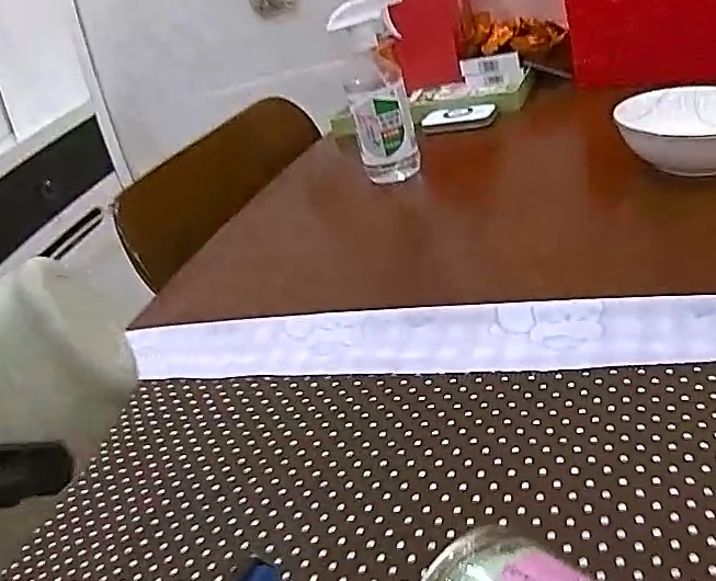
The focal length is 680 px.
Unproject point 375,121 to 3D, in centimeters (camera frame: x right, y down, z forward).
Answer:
(1.3, -19.1, 75.5)

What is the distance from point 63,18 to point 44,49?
0.11 m

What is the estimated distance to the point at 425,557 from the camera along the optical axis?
31.8 centimetres

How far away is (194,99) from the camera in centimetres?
144.4

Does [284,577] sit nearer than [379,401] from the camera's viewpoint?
Yes

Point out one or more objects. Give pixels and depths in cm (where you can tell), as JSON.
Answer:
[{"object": "white bowl", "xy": [699, 130]}, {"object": "brown dotted cloth", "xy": [666, 459], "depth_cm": 31.5}]

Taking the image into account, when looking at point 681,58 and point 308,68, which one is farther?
point 308,68

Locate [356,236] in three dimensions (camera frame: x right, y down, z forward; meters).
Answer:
(-0.002, -0.054, 0.677)

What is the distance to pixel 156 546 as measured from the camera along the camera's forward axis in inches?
15.26

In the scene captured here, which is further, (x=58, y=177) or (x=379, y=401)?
(x=58, y=177)

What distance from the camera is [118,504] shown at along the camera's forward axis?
433 millimetres

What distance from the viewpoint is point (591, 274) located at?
1.610 feet

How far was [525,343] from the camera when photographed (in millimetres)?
439

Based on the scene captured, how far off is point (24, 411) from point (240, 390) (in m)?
0.31

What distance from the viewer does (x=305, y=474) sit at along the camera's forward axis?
400 mm

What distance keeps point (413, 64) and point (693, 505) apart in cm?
90.5

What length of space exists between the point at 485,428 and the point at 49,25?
5.066 ft

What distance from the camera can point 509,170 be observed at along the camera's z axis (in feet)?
2.35
